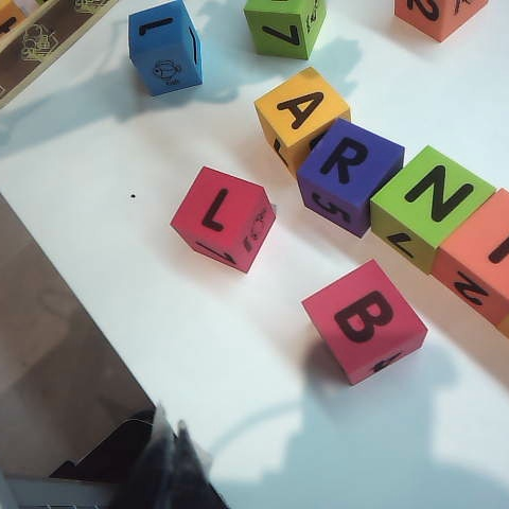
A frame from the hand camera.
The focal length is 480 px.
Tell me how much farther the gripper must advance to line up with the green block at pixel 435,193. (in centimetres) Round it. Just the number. 21
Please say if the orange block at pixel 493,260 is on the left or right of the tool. right
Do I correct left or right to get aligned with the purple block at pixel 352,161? right
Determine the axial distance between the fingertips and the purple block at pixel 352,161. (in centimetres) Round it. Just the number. 24
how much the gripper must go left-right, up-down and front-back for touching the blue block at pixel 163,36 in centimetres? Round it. 4 left, then 2 up, then 38 forward
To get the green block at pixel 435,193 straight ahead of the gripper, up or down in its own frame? down
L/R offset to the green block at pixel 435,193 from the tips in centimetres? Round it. 14 right
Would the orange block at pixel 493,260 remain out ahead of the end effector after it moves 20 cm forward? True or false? False.
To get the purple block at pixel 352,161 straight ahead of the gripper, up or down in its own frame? down
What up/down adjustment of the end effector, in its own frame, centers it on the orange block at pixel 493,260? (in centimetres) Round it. 6 down
